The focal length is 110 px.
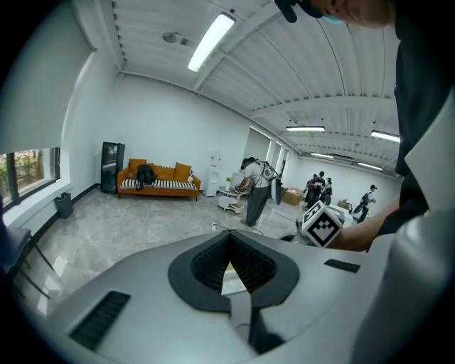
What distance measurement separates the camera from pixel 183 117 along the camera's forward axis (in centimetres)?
250.2

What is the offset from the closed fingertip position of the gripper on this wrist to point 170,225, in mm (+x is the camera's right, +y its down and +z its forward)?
(-886, 670, 1369)

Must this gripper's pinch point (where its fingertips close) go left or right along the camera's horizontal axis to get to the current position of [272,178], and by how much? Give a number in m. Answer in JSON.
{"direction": "right", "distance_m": 0.790}

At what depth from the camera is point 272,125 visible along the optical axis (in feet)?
13.000

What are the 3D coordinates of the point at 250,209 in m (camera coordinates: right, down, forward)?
(0.441, 0.578, 1.989)

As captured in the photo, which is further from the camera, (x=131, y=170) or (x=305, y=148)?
(x=305, y=148)

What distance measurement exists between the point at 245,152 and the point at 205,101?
2175 millimetres

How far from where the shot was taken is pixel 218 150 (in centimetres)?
328.9

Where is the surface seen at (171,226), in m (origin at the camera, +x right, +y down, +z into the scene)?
(-0.852, 0.732, 1.452)

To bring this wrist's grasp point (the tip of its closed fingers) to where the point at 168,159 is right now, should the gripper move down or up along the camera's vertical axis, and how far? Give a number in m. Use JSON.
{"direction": "up", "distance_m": 0.572}

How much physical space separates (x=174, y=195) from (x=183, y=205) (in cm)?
29.3

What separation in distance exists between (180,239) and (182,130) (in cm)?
255.2

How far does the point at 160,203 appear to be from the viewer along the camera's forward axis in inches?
79.57

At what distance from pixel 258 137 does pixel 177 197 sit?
3.709m

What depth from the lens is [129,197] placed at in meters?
1.807

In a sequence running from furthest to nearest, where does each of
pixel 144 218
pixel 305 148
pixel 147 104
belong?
1. pixel 305 148
2. pixel 147 104
3. pixel 144 218

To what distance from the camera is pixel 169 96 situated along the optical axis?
214.6 cm

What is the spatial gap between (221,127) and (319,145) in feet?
14.210

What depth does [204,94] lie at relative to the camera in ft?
8.038

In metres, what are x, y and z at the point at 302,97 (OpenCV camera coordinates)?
(1.742, -1.900, 1.829)

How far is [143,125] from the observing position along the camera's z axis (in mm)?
2033

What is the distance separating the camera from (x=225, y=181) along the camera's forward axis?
372.5cm

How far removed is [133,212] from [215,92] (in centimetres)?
347.7

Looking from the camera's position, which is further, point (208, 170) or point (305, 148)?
point (305, 148)

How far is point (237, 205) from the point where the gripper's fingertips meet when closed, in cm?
246.6

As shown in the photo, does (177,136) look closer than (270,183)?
No

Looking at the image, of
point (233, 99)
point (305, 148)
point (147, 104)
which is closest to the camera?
point (147, 104)
